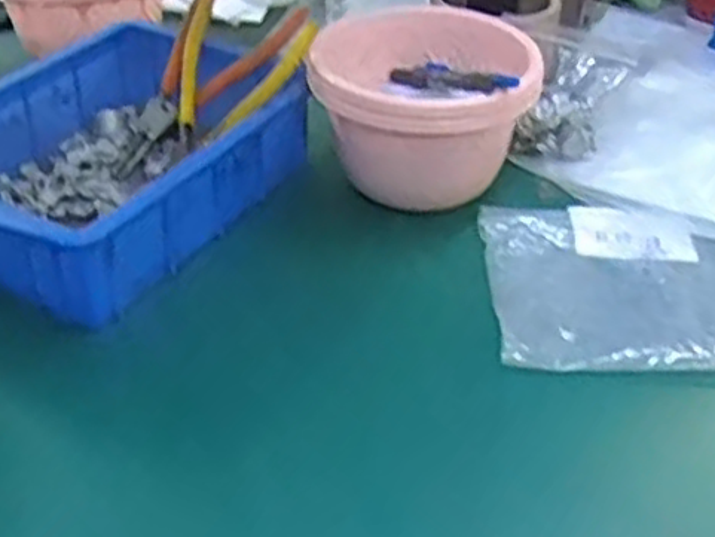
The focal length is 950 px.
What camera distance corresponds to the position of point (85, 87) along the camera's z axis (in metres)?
0.686

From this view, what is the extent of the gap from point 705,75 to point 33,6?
1.790ft

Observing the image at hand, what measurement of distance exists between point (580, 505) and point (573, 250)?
20.7 centimetres

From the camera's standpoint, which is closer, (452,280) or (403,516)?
(403,516)

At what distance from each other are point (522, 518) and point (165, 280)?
0.851 ft

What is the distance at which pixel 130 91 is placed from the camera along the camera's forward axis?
0.723 metres

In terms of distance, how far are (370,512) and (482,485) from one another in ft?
0.184

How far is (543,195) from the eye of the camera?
67.1cm

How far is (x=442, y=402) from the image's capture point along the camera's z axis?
1.666 ft

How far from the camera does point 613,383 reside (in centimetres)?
51.3

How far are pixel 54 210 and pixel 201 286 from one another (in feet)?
0.367

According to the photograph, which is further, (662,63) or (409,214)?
(662,63)

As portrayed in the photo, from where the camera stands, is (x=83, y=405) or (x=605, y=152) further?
(x=605, y=152)

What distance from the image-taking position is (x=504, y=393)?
508 mm

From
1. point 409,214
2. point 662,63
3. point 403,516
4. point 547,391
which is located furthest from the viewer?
point 662,63

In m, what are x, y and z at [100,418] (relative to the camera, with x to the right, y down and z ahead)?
(-0.135, 0.079, 0.502)

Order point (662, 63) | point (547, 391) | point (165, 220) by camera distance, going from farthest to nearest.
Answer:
point (662, 63) → point (165, 220) → point (547, 391)

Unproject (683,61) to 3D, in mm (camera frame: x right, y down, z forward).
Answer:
(276, -175, 794)

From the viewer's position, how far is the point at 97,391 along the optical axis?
20.29 inches

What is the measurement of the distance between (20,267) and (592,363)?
0.325 metres

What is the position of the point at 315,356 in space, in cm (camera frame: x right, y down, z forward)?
(-2.4, 5.1, 55.0)

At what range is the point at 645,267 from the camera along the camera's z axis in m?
0.600

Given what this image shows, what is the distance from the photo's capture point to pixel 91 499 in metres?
0.460
